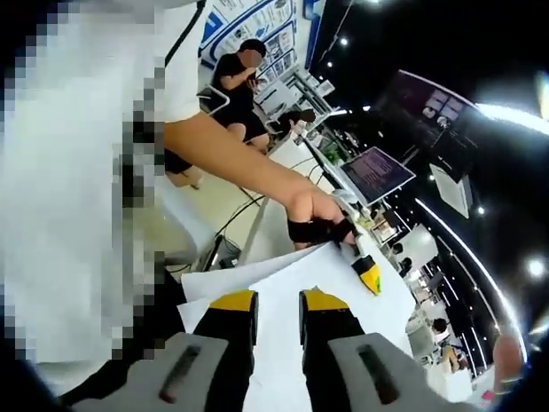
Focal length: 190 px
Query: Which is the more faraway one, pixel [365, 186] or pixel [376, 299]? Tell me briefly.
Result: That's pixel [365, 186].
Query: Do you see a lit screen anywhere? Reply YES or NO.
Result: YES.
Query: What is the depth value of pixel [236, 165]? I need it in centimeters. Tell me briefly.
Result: Its depth is about 26.4 centimetres.
